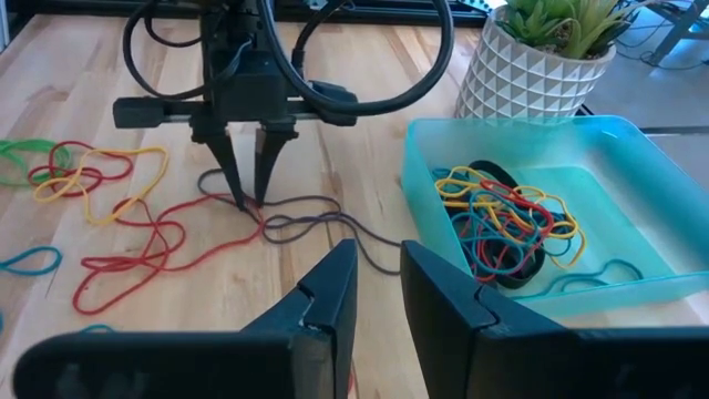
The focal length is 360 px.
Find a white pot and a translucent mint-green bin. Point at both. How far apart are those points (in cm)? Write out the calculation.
White pot: at (523, 82), depth ≈ 35.4 cm
Translucent mint-green bin: at (584, 156), depth ≈ 41.9 cm
Difference across the image ≈ 12.2 cm
Depth difference = 41.9 - 35.4 = 6.5 cm
Distance = √(difference across the image² + depth difference²) = √(12.2² + 6.5²) = 13.8 cm
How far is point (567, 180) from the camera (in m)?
0.408
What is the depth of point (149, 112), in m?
0.255
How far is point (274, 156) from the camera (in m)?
0.307
